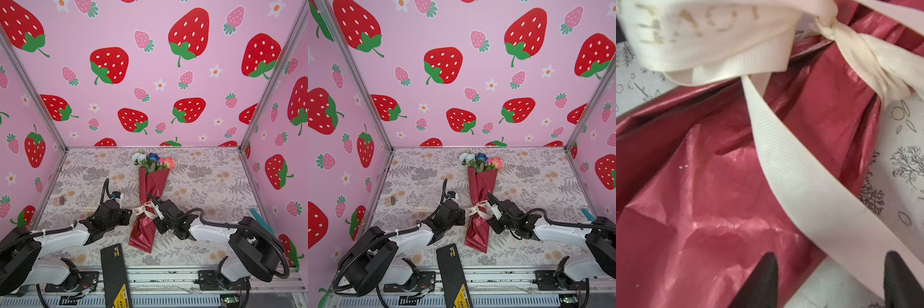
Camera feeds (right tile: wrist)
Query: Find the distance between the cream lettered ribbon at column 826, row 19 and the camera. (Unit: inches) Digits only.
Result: 3.6
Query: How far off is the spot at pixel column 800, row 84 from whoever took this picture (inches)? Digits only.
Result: 4.3
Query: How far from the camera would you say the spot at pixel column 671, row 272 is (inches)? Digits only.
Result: 5.1
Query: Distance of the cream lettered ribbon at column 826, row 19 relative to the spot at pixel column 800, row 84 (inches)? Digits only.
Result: 1.1
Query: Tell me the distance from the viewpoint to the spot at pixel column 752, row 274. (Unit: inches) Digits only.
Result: 3.5
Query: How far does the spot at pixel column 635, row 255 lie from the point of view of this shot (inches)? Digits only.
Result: 5.1
